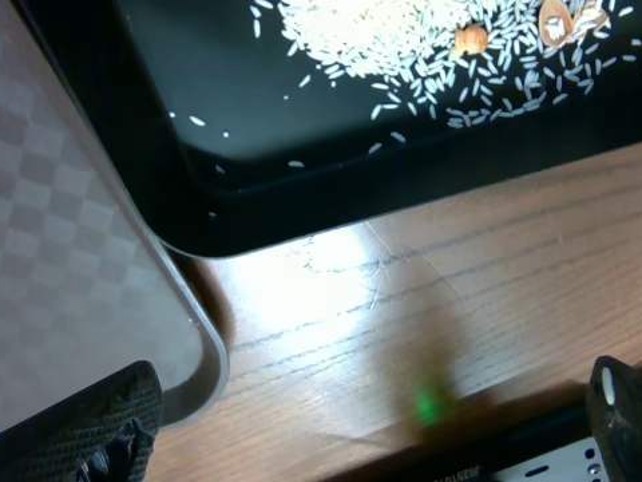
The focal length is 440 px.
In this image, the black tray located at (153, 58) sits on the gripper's left.
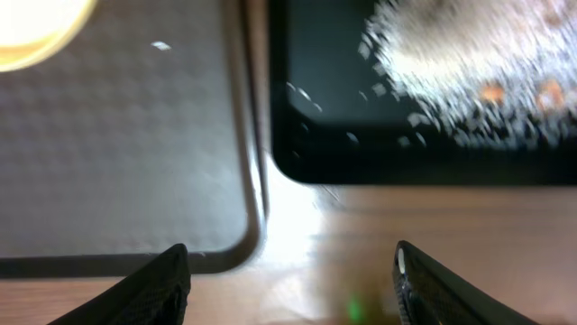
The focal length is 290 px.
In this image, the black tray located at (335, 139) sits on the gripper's right.
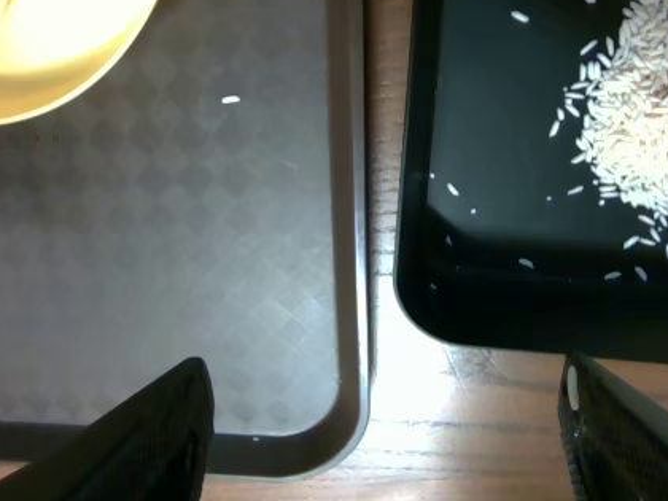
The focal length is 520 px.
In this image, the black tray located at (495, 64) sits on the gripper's right.
